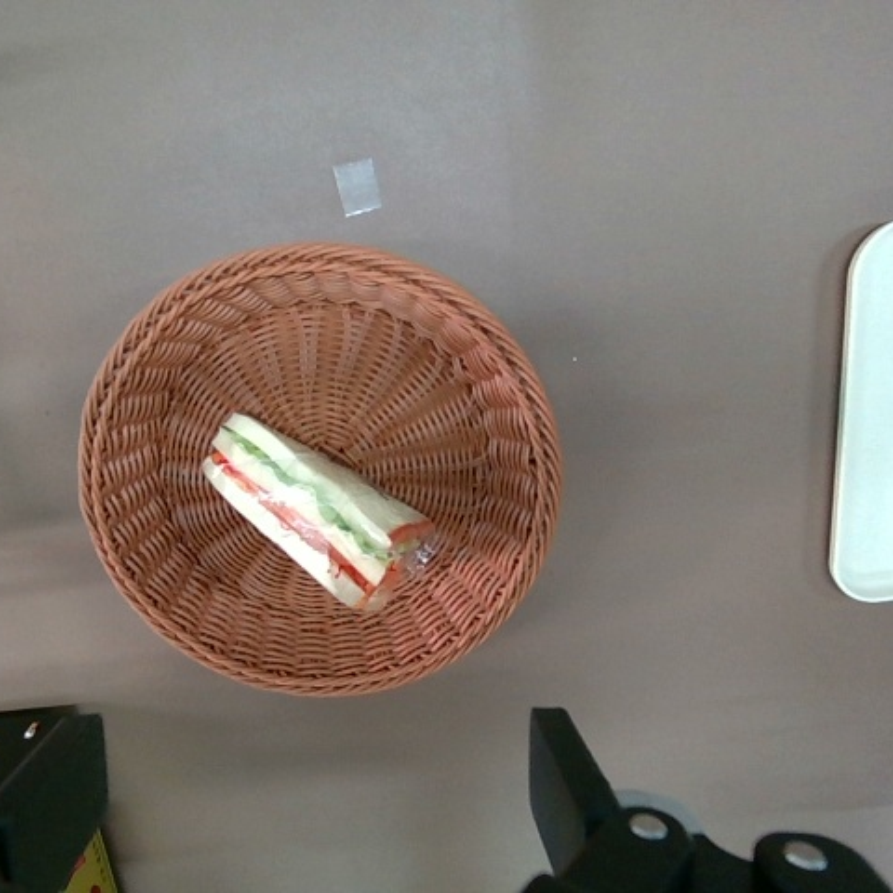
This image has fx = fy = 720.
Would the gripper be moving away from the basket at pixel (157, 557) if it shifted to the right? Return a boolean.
True

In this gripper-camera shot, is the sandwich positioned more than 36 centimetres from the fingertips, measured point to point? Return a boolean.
False

